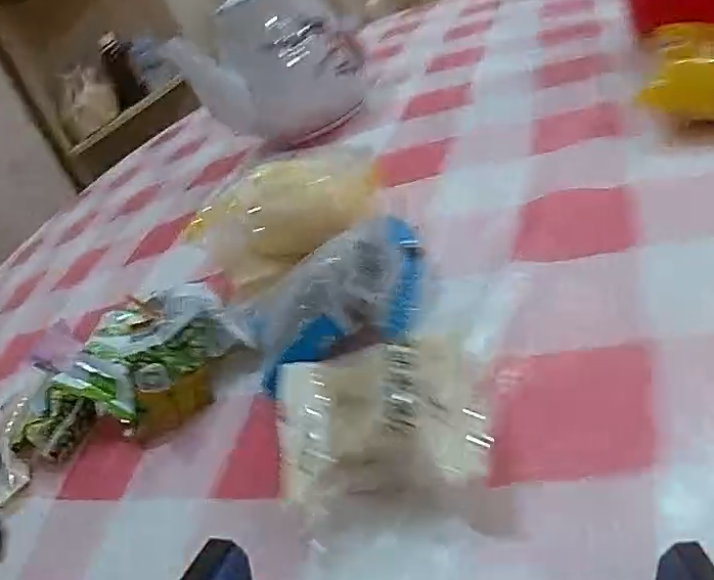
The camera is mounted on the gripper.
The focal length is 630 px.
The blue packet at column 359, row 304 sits 10.0 inches from the camera.
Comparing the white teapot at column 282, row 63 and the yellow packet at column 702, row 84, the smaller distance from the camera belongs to the yellow packet.
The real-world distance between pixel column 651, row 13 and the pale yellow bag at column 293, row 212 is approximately 12.1 inches.
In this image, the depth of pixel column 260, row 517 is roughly 8.5 inches.
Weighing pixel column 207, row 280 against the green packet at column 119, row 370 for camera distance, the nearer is the green packet at column 119, row 370.
